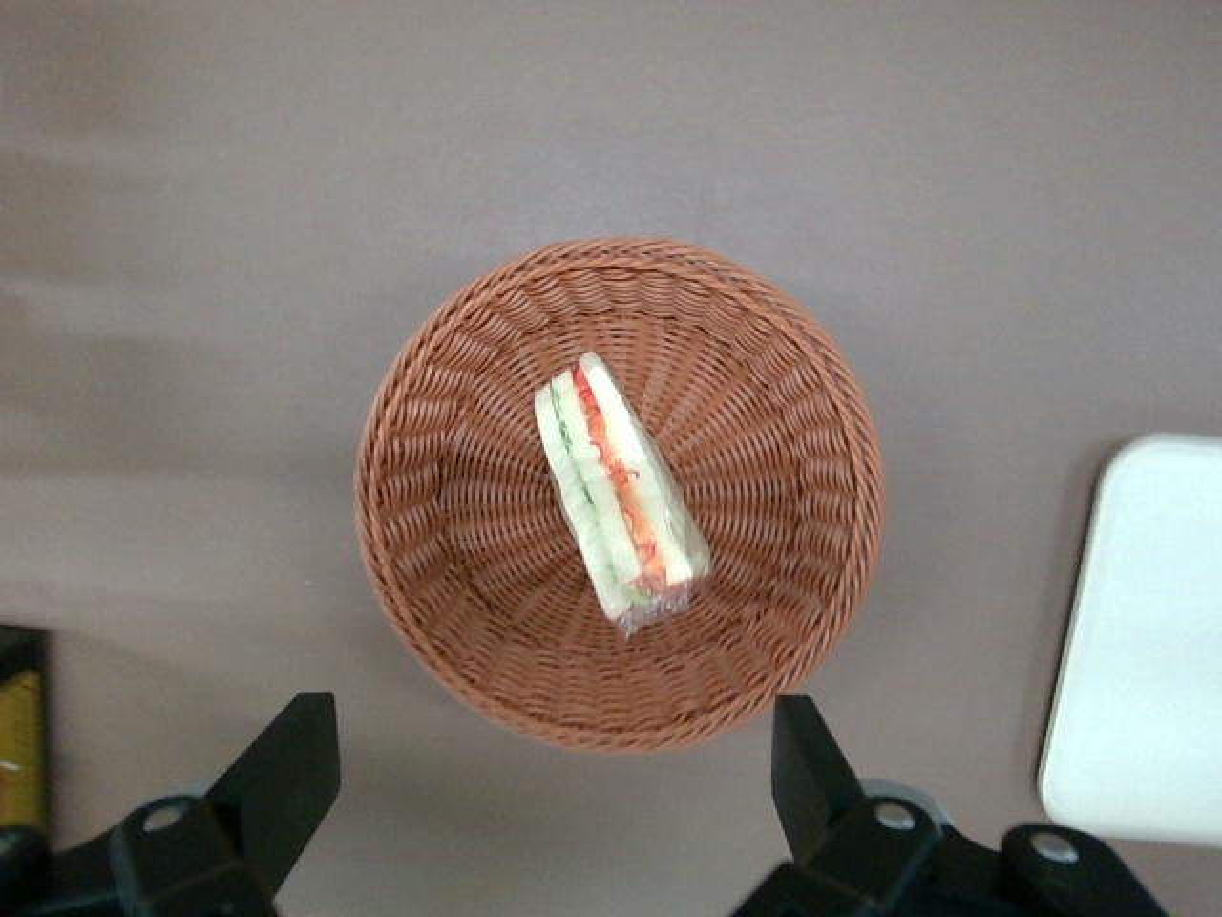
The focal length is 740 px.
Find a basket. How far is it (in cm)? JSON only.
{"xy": [440, 554], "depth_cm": 45.6}
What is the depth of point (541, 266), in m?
0.386
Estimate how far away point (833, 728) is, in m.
0.492
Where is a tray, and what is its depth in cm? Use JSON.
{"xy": [1146, 652], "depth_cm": 47.7}
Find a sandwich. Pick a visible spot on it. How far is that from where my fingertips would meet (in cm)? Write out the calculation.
Where the fingertips would meet: at (561, 705), depth ≈ 16.3 cm
Sandwich: at (615, 491), depth ≈ 36.6 cm
Ahead = object depth - fingertip depth = 36.6 - 16.3 = 20.3 cm
Right of the fingertips ≈ 1.2 cm
Down from the fingertips ≈ -4.1 cm
Total distance = sqrt(ahead^2 + right^2 + down^2) = sqrt(20.3^2 + 1.2^2 + (-4.1)^2) = 20.7 cm
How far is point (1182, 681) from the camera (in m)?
0.480
